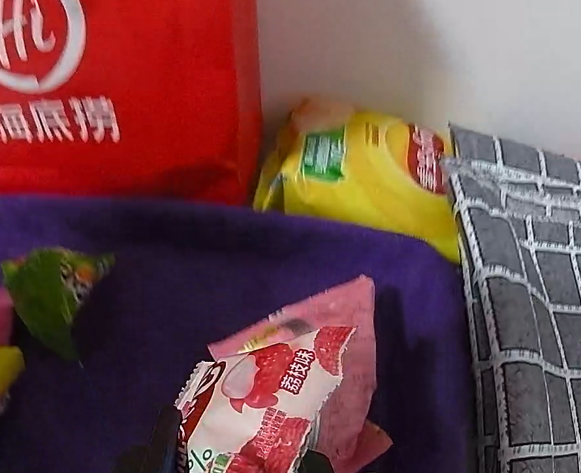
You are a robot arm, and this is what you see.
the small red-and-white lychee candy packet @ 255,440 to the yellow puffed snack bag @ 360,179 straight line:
0.191 m
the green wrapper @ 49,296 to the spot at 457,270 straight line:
0.220 m
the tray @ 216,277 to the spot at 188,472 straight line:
0.154 m
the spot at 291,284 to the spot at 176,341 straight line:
0.071 m
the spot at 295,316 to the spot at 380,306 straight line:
0.057 m
